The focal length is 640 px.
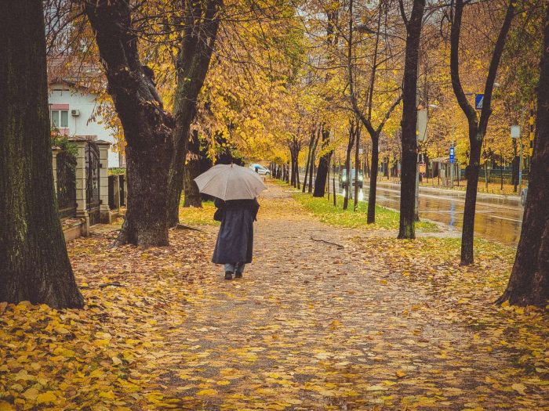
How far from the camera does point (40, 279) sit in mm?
6488

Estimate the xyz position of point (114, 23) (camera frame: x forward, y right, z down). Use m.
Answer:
(11.79, -2.94, -3.35)

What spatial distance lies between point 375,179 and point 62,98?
40.3 meters

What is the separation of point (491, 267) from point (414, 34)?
258 inches

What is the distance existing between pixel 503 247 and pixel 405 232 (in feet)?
7.87

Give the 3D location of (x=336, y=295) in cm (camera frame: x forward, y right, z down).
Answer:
(973, 95, 137)

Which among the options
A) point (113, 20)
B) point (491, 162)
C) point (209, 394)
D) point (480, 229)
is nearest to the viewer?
point (209, 394)

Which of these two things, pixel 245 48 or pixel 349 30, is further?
pixel 349 30

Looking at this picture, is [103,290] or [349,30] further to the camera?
[349,30]

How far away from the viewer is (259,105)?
984 inches

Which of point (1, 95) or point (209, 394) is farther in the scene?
point (1, 95)

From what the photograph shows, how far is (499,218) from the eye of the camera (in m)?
24.8

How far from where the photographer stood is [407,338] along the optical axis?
7031 mm

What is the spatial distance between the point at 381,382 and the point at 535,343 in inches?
80.1

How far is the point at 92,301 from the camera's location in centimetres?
738

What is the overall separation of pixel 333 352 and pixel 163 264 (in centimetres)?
637

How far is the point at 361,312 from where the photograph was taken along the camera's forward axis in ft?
27.8

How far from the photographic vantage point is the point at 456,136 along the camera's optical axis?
50531mm

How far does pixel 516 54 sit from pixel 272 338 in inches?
315

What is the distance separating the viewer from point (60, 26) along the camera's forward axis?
459 inches

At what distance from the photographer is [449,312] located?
8.34m

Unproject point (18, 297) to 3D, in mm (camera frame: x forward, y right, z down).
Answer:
(6316, -2525, 913)

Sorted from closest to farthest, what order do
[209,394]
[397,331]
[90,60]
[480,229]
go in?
[209,394]
[397,331]
[90,60]
[480,229]
